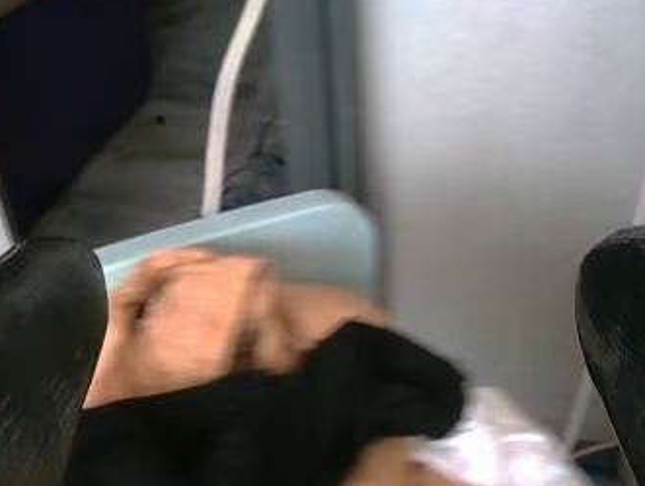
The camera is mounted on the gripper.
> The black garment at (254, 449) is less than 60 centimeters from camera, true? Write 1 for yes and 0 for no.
1
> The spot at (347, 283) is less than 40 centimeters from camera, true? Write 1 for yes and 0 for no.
0
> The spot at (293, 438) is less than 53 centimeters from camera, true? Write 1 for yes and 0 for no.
1
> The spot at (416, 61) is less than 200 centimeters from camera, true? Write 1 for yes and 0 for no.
1
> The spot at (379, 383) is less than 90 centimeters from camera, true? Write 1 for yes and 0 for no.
1
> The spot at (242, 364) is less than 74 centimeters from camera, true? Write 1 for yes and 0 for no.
1
